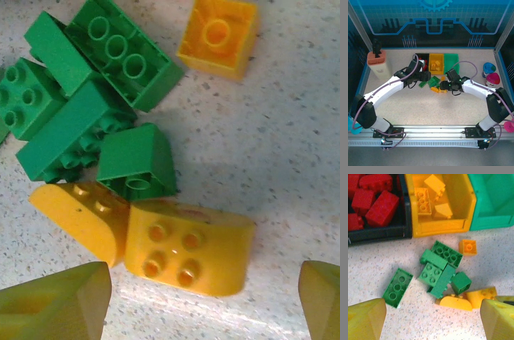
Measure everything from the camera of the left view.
- Tell me the gap between the fingertips and the green wedge brick seen at (135,164). (Unit: mm) Just the number.
= 68
